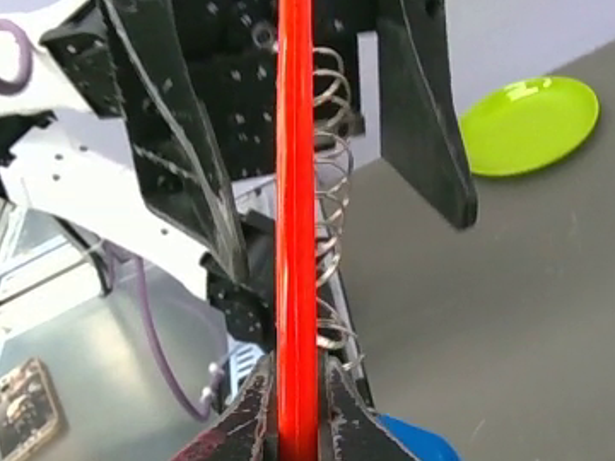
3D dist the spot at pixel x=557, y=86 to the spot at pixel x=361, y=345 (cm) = 35
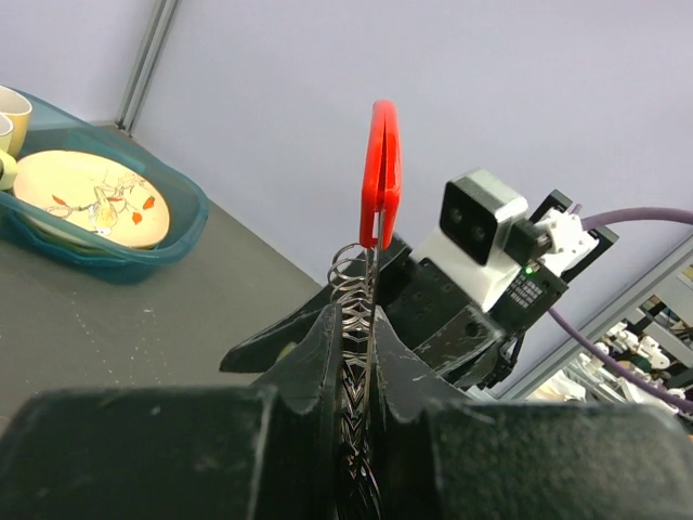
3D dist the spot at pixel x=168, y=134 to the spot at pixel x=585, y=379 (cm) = 127
